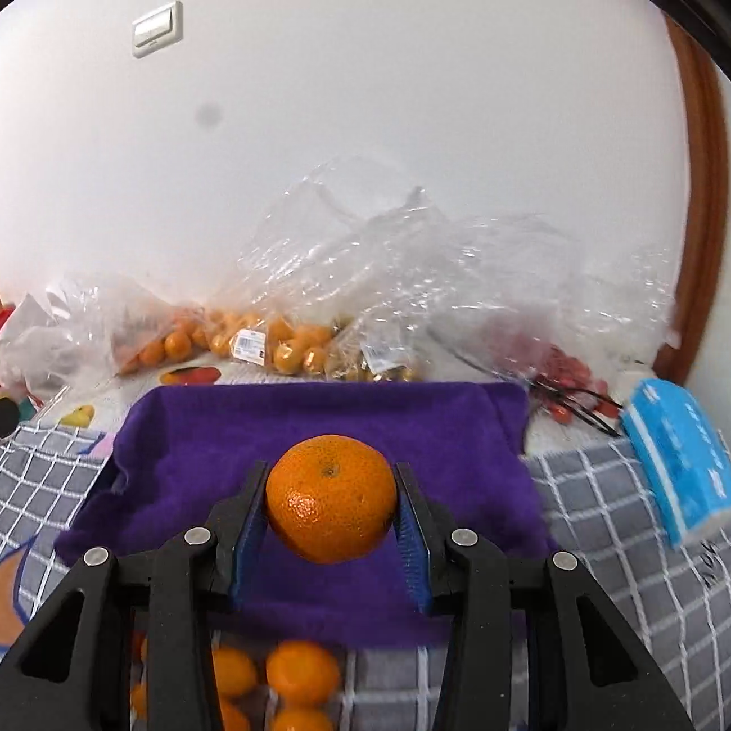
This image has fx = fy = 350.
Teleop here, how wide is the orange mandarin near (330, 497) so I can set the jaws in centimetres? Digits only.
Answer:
3.9
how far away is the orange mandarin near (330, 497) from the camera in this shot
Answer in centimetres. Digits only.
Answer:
9.1
